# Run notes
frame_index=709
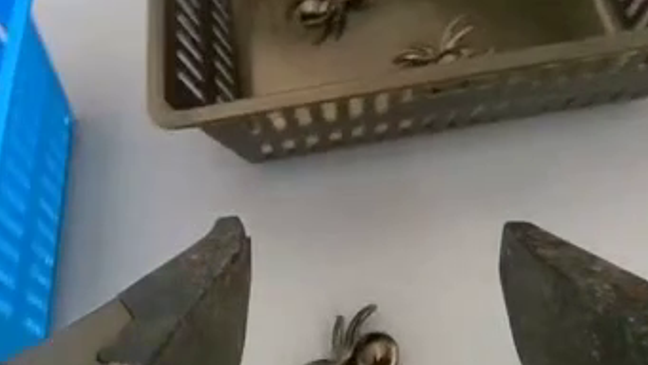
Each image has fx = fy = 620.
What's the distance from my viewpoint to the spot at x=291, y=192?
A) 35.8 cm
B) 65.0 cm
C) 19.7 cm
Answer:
C) 19.7 cm
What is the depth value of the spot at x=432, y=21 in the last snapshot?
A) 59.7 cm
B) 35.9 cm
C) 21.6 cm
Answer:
C) 21.6 cm
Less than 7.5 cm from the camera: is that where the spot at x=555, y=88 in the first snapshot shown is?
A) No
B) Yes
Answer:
A) No
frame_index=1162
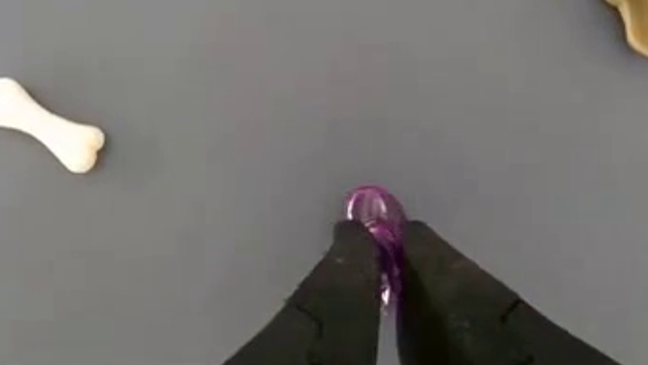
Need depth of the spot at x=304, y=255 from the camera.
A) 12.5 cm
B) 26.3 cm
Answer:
A) 12.5 cm
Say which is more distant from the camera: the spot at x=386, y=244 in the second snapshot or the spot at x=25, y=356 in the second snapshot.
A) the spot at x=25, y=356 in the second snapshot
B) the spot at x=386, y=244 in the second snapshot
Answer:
A) the spot at x=25, y=356 in the second snapshot
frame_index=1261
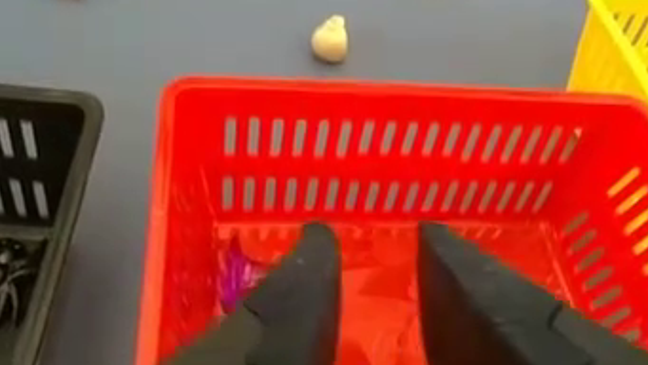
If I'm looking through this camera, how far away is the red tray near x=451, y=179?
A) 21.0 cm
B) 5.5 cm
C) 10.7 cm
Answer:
A) 21.0 cm
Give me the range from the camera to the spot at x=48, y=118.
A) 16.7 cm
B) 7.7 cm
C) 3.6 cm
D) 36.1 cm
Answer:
A) 16.7 cm
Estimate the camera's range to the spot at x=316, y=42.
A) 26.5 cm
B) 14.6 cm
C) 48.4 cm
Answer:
A) 26.5 cm
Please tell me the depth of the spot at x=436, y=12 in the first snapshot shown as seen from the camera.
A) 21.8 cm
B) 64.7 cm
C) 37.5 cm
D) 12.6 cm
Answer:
A) 21.8 cm
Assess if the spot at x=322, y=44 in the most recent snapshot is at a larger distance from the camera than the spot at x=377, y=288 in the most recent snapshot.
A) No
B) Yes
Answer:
B) Yes
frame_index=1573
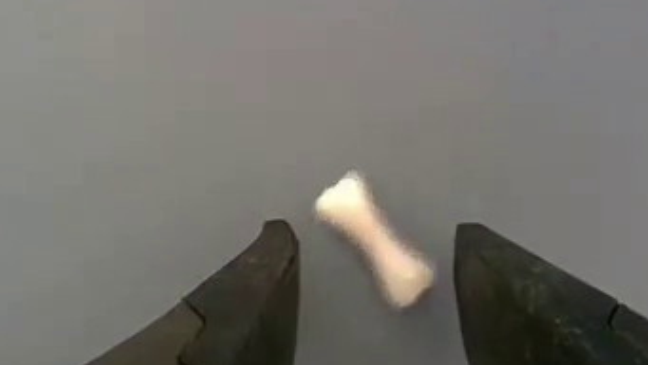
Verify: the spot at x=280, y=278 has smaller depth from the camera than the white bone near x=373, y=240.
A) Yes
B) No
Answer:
A) Yes
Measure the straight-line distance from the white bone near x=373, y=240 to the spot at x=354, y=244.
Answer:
0.4 cm
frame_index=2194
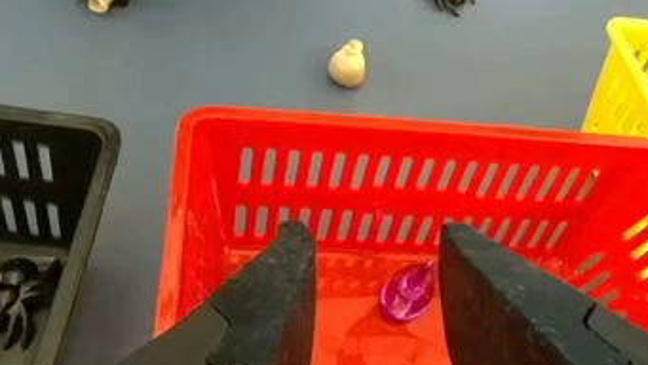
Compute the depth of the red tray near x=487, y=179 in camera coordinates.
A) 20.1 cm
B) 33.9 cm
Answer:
A) 20.1 cm
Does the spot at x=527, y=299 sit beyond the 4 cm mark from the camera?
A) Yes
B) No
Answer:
A) Yes
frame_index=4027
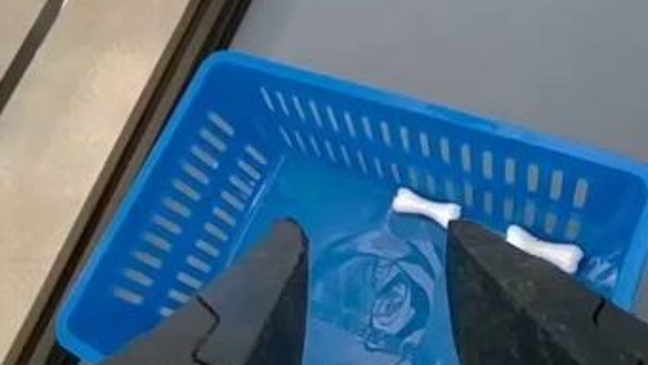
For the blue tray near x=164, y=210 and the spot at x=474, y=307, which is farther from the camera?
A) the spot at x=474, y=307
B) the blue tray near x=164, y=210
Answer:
B) the blue tray near x=164, y=210
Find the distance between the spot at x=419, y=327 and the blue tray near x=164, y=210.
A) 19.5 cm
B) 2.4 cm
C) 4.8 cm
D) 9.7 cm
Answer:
D) 9.7 cm
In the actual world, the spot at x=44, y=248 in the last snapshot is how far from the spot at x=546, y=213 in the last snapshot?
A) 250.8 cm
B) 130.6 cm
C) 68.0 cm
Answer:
B) 130.6 cm
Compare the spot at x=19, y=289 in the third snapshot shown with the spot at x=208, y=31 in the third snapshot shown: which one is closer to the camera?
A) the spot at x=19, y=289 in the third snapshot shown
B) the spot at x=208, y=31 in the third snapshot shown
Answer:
A) the spot at x=19, y=289 in the third snapshot shown
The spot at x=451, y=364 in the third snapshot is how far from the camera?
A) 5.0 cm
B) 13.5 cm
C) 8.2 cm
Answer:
C) 8.2 cm
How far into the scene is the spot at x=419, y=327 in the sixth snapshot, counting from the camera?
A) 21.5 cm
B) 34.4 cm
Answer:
A) 21.5 cm
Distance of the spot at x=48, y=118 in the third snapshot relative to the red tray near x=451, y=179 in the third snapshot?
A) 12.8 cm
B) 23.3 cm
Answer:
A) 12.8 cm
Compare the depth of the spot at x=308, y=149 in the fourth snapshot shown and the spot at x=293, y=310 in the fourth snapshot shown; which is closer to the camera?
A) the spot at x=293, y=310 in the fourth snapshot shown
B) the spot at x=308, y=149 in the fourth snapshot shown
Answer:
A) the spot at x=293, y=310 in the fourth snapshot shown
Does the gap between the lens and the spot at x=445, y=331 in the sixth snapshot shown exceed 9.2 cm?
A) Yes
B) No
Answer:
A) Yes
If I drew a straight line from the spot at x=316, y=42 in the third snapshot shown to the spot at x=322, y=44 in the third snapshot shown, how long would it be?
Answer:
0.3 cm
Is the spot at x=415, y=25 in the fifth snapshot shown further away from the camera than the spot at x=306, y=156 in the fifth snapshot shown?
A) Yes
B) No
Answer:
A) Yes
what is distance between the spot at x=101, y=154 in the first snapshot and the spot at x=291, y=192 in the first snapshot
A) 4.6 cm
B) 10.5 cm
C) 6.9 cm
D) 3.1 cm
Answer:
C) 6.9 cm
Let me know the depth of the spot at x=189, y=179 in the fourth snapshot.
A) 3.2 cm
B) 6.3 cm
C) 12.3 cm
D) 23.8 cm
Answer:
C) 12.3 cm
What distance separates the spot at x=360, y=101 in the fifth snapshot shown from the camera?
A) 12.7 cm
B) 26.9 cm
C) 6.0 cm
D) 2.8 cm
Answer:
B) 26.9 cm
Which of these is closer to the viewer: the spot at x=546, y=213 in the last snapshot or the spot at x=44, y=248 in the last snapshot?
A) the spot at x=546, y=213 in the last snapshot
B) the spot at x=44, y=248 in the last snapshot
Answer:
A) the spot at x=546, y=213 in the last snapshot
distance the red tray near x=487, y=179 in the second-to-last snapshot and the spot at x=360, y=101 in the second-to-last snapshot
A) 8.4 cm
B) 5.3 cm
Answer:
A) 8.4 cm
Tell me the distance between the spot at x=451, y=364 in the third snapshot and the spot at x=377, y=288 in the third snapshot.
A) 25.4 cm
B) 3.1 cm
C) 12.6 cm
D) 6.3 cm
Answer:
C) 12.6 cm
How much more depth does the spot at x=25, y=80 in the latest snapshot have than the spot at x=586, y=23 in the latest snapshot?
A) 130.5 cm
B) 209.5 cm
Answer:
A) 130.5 cm
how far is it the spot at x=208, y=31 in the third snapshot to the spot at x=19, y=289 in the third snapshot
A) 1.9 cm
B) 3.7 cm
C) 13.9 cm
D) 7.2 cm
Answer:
C) 13.9 cm
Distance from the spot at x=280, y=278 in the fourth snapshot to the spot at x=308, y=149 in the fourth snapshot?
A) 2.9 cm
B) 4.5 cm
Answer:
B) 4.5 cm
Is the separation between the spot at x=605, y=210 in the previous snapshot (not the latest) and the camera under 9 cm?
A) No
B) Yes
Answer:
A) No
